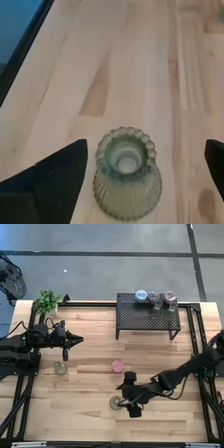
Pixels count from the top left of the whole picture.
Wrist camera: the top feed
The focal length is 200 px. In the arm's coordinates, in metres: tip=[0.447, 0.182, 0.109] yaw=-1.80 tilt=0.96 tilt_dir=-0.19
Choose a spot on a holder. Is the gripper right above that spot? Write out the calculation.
Holder: pixel (127, 171)
Going straight down, the gripper lands at: (148, 162)
Error right in the image ~ -0.014 m
Error up in the image ~ -0.005 m
Image right, in the arm's axes = (cos(yaw), sin(yaw)) = (cos(-1.80), sin(-1.80)) = (-0.227, -0.974)
Image up, in the arm's axes = (-sin(yaw), cos(yaw)) = (0.974, -0.227)
Move = error right * image right + error up * image up = -0.014 * (-0.227, -0.974) + (-0.005) * (0.974, -0.227) = (-0.002, 0.015) m
New position = tip + move = (0.447, 0.182) + (-0.002, 0.015) = (0.445, 0.197) m
Distance to move = sqrt((-0.002)**2 + 0.015**2) = 0.015 m
Lined up (within 0.02 m)? 0.015 < 0.02, so yes
